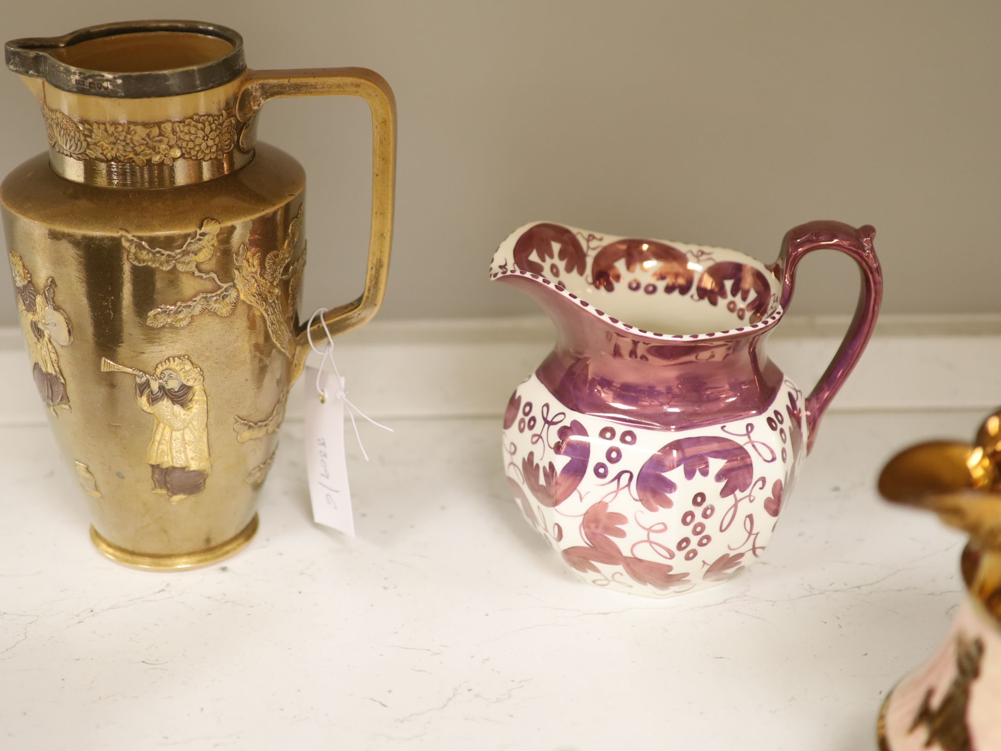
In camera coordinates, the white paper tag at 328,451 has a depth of 64cm.
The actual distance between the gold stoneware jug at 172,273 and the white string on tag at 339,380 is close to 10cm.
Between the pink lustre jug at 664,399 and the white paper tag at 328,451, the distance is 15cm.
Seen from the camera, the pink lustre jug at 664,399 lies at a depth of 58cm.
